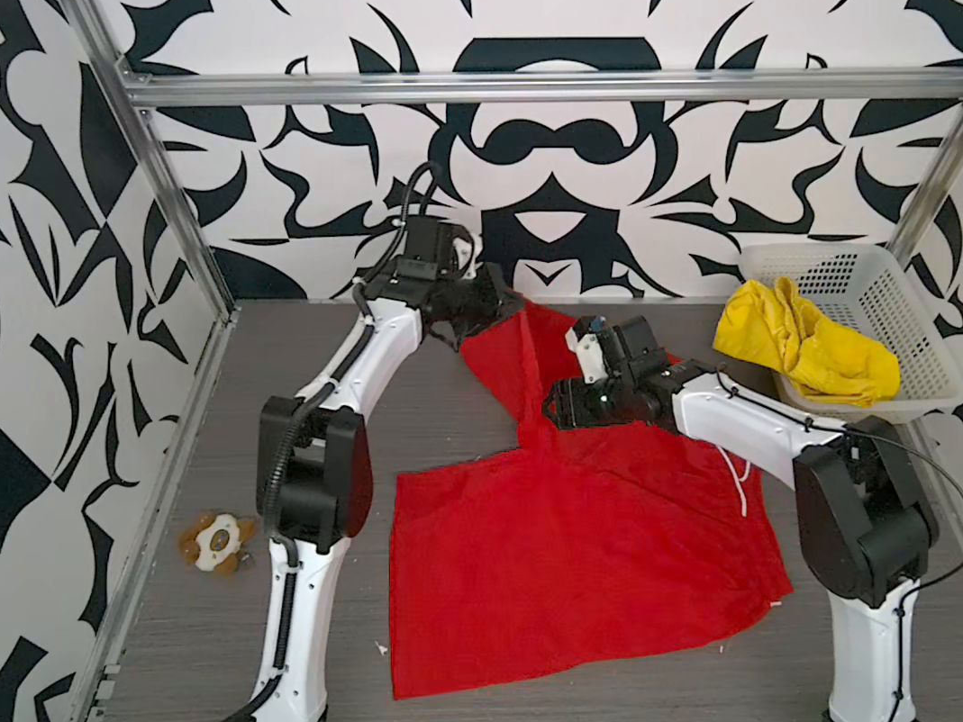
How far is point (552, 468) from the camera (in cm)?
99.9
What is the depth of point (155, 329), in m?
1.076
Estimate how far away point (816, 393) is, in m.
0.980
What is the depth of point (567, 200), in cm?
113.2
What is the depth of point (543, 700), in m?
0.816
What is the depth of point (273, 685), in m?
0.639
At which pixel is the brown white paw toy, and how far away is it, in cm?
(218, 543), 90.5 cm
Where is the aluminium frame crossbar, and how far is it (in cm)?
(902, 79), 113.0 cm
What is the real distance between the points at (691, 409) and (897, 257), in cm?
71.9
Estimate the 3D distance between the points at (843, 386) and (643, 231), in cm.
41.9
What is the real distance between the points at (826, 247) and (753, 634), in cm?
69.8
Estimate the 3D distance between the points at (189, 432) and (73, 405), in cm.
24.6
